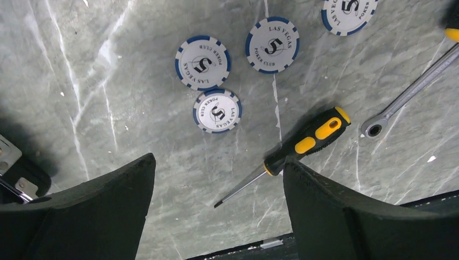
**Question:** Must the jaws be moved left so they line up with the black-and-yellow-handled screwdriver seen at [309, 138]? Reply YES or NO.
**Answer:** NO

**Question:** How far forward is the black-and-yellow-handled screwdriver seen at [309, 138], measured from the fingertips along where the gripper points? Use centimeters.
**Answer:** ~3.9 centimeters

